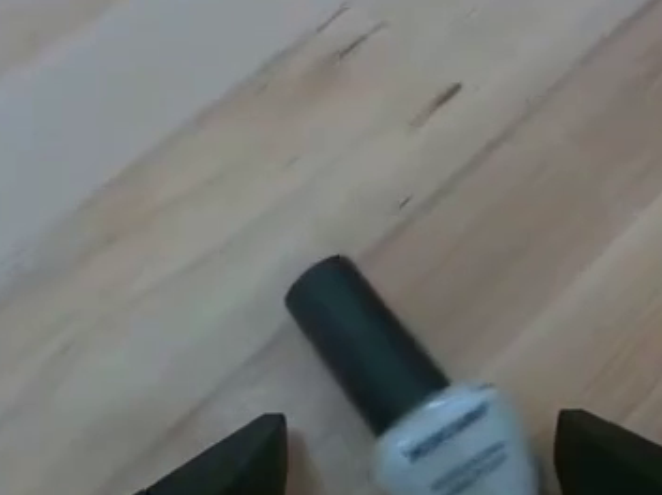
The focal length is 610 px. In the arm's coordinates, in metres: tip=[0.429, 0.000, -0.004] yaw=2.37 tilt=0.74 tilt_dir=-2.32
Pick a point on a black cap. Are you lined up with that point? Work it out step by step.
Black cap: at (389, 374)
Spot straight below the gripper: (430, 426)
Offset right in the picture ≈ -0.007 m
Offset up in the picture ≈ 0.009 m
Picture right, in the arm's axes = (cos(yaw), sin(yaw)) = (cos(2.37), sin(2.37)) = (-0.717, 0.697)
Picture up, in the arm's axes = (-sin(yaw), cos(yaw)) = (-0.697, -0.717)
Move = offset right · picture right + offset up · picture up = -0.007 · (-0.717, 0.697) + 0.009 · (-0.697, -0.717) = (-0.001, -0.011) m
Goal = tip + move = (0.429, 0.000) + (-0.001, -0.011) = (0.428, -0.011) m
Distance to move = √((-0.001)² + (-0.011)²) = 0.011 m
Lined up (within 0.02 m)? 0.011 < 0.02, so yes
